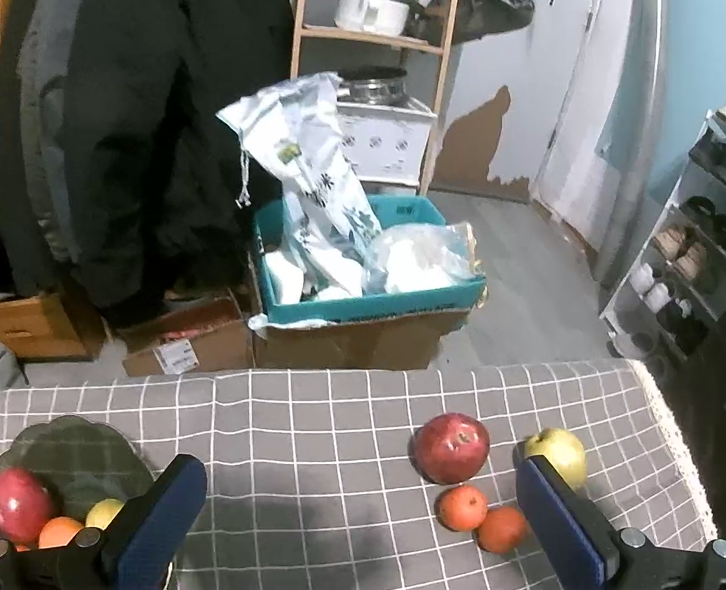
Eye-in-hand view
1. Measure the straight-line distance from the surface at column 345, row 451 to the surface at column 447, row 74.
40.7 inches
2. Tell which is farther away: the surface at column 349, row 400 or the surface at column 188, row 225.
The surface at column 188, row 225
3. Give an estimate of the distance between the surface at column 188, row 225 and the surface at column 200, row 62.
10.8 inches
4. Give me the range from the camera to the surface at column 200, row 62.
16.6 inches
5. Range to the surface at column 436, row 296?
22.8 inches
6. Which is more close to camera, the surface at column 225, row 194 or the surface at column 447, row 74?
The surface at column 225, row 194
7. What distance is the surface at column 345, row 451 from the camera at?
13.4 inches
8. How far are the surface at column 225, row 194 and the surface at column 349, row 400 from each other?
14.8 inches
